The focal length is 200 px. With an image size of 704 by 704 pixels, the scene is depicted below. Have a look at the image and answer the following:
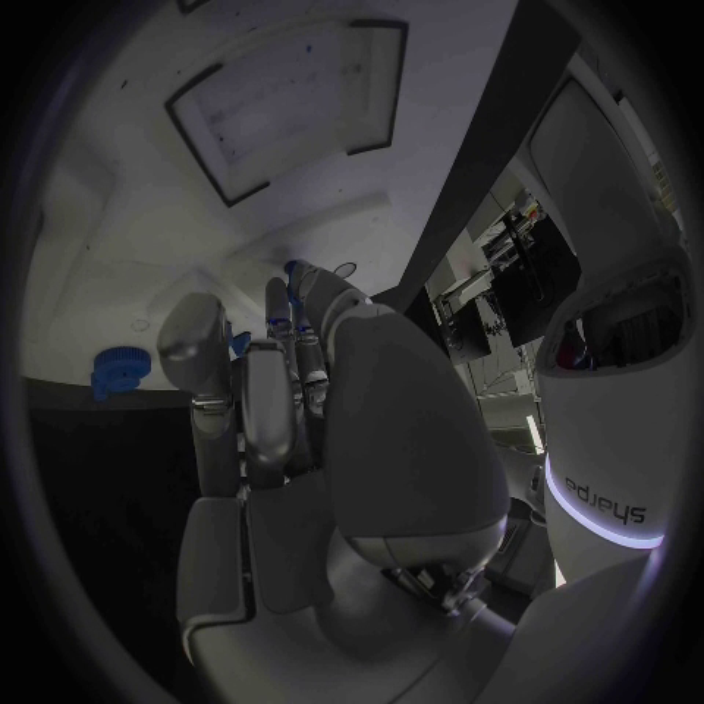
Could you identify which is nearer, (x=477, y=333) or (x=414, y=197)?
(x=414, y=197)

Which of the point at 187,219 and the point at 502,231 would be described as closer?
the point at 187,219

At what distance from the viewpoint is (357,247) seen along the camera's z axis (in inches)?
5.68

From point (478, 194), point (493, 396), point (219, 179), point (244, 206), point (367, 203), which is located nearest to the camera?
point (219, 179)

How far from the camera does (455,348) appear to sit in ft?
5.096

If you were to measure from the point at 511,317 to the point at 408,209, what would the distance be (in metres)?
1.183

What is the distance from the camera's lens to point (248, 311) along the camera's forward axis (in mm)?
160

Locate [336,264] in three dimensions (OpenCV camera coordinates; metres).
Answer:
(-0.008, -0.056, 0.154)

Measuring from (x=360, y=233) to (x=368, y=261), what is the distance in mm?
42

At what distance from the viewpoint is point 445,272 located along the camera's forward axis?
1279mm

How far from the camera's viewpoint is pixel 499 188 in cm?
66.1

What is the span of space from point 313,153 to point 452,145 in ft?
0.311

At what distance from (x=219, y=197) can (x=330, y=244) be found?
76mm

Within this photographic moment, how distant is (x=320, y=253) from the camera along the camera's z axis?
13.3cm

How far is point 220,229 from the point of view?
82mm

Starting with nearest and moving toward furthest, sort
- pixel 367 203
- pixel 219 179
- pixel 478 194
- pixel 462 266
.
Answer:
pixel 219 179, pixel 367 203, pixel 478 194, pixel 462 266

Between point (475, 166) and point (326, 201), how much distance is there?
4.80 inches

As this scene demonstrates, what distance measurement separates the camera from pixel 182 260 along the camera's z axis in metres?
0.082

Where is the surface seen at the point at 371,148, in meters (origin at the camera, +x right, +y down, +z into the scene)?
(0.010, -0.063, 0.062)

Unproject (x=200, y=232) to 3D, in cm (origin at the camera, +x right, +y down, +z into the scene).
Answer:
(-7.2, -4.7, 7.6)

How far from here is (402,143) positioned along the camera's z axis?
79mm

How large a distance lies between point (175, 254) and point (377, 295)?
9.92 inches

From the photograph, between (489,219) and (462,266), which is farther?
(462,266)
